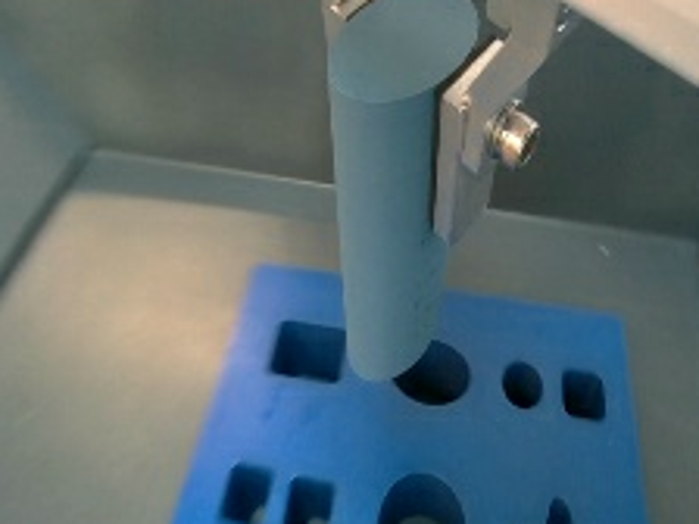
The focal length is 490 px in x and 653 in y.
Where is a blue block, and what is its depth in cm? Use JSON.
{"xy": [482, 506], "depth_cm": 23.8}
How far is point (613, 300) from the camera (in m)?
0.356
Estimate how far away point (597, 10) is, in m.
0.073
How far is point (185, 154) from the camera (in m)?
0.436
